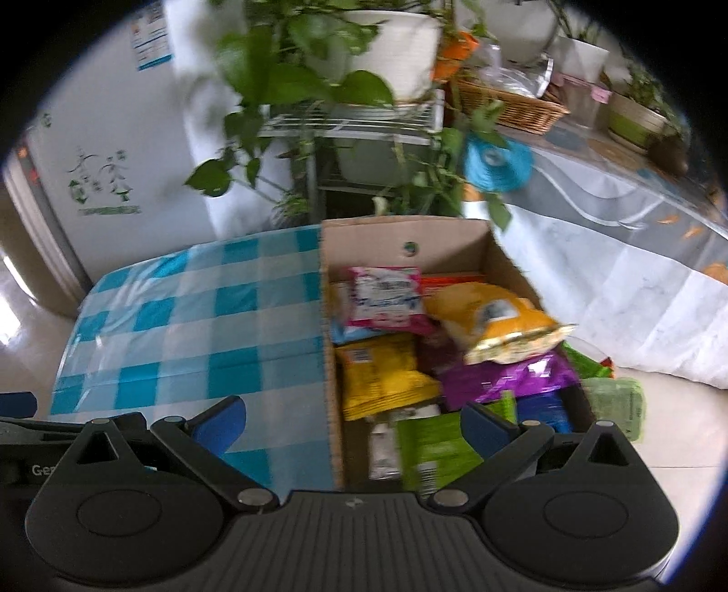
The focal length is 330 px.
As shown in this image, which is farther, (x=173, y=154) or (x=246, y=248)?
(x=246, y=248)

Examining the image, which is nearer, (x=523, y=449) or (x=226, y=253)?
(x=523, y=449)

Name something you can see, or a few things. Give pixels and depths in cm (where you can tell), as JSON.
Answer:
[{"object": "green packet", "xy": [432, 449], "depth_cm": 20.3}, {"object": "purple bag", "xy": [501, 383], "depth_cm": 20.9}, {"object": "wicker basket", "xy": [510, 105]}, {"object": "yellow chip bag", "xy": [496, 324], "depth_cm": 19.6}, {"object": "cardboard box", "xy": [412, 237], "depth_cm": 35.3}, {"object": "wire rack", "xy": [355, 123]}]

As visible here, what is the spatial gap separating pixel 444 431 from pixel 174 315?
32.6 cm

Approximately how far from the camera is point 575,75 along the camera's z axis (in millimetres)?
425

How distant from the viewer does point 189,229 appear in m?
0.476

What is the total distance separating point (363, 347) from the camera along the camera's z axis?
280mm

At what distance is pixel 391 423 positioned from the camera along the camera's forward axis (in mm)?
231

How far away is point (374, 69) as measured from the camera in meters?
0.313

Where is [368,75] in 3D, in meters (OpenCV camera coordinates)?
(0.016, -0.242, 0.289)

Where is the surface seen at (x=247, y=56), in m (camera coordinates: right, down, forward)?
(-0.099, -0.240, 0.243)

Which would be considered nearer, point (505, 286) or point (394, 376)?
point (394, 376)

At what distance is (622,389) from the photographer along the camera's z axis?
0.396 meters

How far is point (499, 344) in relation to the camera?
0.638 ft

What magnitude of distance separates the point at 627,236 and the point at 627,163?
14.0 centimetres

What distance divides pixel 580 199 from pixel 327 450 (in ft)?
1.540

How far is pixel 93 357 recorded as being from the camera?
12.63 inches

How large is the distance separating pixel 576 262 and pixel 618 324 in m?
0.192
